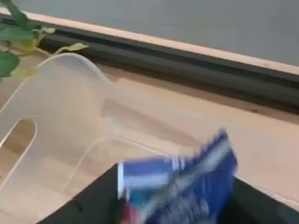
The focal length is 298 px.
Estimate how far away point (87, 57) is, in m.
0.278
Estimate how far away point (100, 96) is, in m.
0.254
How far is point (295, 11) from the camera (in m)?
1.261
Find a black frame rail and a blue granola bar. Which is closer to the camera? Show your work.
Black frame rail: at (226, 66), depth ≈ 23.2 cm
Blue granola bar: at (176, 199), depth ≈ 7.6 cm
Comparison: 7.6 < 23.2
Closer: blue granola bar
